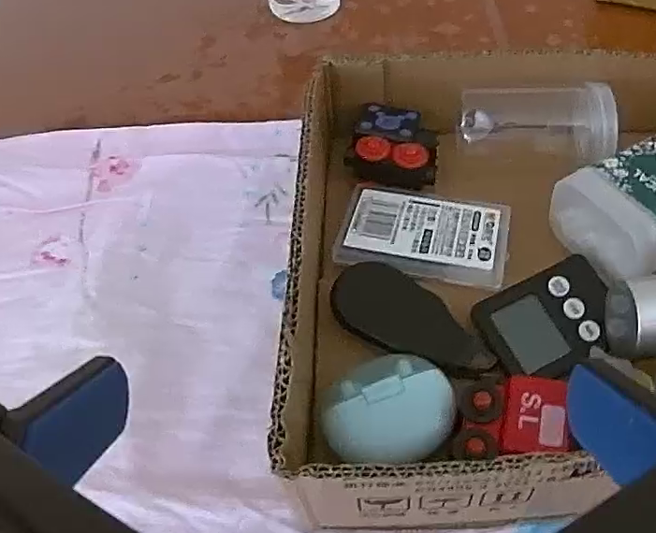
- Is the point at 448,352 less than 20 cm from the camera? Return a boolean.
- false
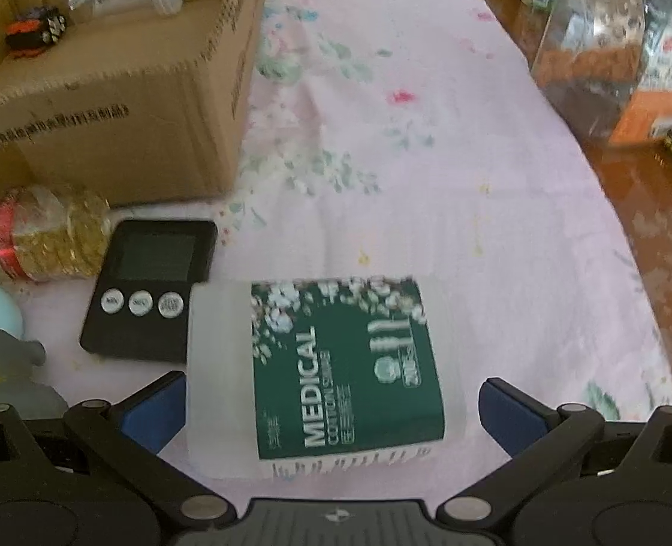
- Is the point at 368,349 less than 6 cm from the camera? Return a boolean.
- false
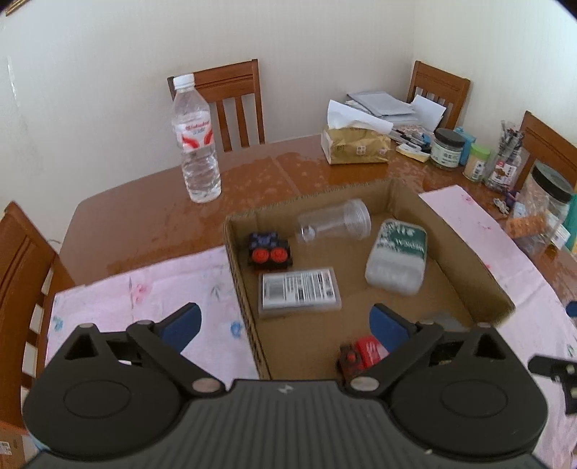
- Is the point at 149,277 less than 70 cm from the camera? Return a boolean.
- true
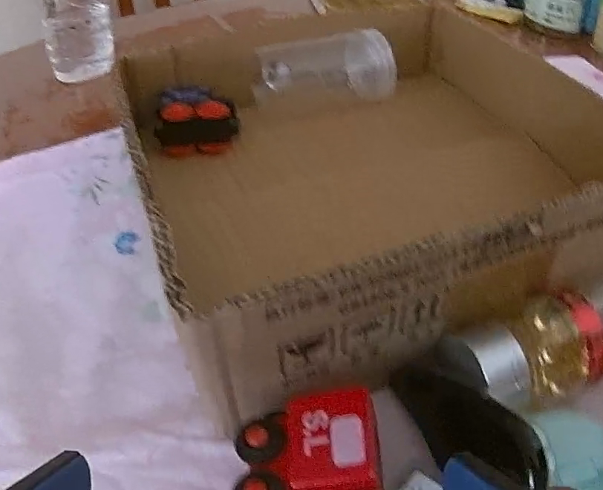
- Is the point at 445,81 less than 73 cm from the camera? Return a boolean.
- true
